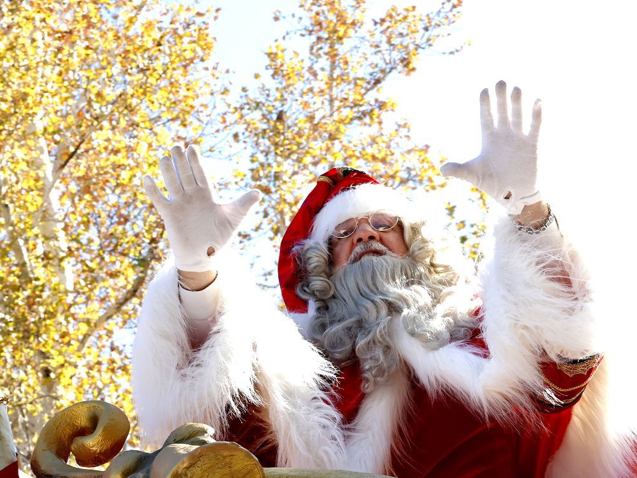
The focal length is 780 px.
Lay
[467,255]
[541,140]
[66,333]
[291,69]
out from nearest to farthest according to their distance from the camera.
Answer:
[541,140], [467,255], [66,333], [291,69]

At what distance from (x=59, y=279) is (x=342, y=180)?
5310 millimetres

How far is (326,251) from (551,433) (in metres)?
1.25

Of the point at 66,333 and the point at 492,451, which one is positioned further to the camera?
the point at 66,333

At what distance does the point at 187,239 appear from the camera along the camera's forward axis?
8.55ft

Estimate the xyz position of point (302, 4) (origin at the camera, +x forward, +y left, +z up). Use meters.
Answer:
(11.75, 0.24, 3.53)

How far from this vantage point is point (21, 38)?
858 centimetres

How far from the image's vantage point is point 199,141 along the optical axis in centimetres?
983

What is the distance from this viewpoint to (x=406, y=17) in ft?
38.6

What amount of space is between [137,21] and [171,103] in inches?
56.8

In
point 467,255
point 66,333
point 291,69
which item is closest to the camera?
point 467,255

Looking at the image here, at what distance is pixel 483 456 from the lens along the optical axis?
8.39 feet

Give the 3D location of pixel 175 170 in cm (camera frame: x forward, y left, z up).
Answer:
(260, 47, 23)

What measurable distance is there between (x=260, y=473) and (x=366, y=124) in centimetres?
1016

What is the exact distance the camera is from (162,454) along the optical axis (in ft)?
4.27

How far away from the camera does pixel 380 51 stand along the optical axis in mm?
11500

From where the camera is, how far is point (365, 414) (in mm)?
2720

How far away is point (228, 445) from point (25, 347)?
23.2 feet

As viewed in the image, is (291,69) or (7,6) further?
(291,69)

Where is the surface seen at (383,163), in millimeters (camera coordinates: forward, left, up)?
(11162, -936, 1086)

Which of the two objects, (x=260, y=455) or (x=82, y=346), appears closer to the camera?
(x=260, y=455)

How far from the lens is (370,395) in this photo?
2767mm

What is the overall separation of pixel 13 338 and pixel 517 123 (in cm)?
654
